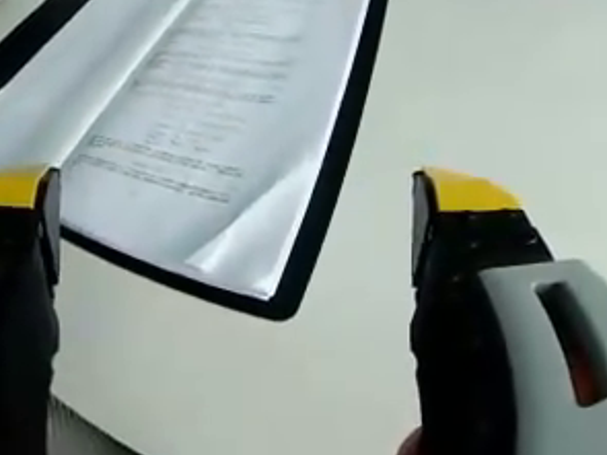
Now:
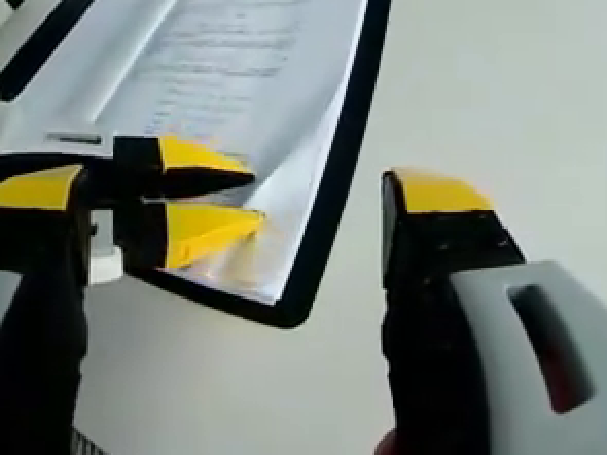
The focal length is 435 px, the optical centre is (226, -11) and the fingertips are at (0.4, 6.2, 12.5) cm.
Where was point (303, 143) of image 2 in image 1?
[295, 167]
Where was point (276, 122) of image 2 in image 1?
[270, 145]
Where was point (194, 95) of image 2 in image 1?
[193, 112]
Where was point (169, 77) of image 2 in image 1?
[168, 92]
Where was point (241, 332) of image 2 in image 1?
[234, 322]
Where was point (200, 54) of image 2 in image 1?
[198, 75]
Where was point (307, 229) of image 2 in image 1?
[297, 240]
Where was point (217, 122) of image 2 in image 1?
[215, 138]
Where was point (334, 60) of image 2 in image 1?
[323, 98]
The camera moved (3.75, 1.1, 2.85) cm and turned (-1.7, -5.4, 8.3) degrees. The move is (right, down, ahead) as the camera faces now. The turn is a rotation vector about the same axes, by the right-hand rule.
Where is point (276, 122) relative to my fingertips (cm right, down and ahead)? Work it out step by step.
Same point in image 1: (270, 145)
Lens distortion: small
With the camera's turn undone = (270, 145) rotated by (1.7, 5.4, -8.3) degrees = (333, 122)
Shift in x = 333 - 276 = 57 px
Pixels from centre = 333 - 226 = 107 px
Depth = (focal length × move right - pixels from centre × move ahead) / shift = (435 × 3.75 - 107 × 2.85) / 57 = (1631.25 - 304.95) / 57 = 1326.3 / 57 = 23.3 cm
Right of the camera ≈ 2.7 cm
Down from the camera ≈ 7.4 cm
From the fingertips = (right, down, depth) - fingertips = (2.7, 7.4, 23.3) - (0.4, 6.2, 12.5) = (2.3, 1.2, 10.8) cm
Between the fingers? no
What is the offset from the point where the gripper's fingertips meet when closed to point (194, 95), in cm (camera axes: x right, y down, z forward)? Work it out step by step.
Same point in image 1: (193, 112)
Lens distortion: small
With the camera's turn undone = (193, 112) rotated by (1.7, 5.4, -8.3) degrees = (251, 99)
Shift in x = 251 - 194 = 57 px
Pixels from centre = 251 - 226 = 25 px
Depth = (focal length × move right - pixels from centre × move ahead) / shift = (435 × 3.75 - 25 × 2.85) / 57 = (1631.25 - 71.25) / 57 = 1560 / 57 = 27.4 cm
Right of the camera ≈ -2.1 cm
Down from the camera ≈ 6.9 cm
From the fingertips = (right, down, depth) - fingertips = (-2.1, 6.9, 27.4) - (0.4, 6.2, 12.5) = (-2.5, 0.7, 14.9) cm
Between the fingers? no
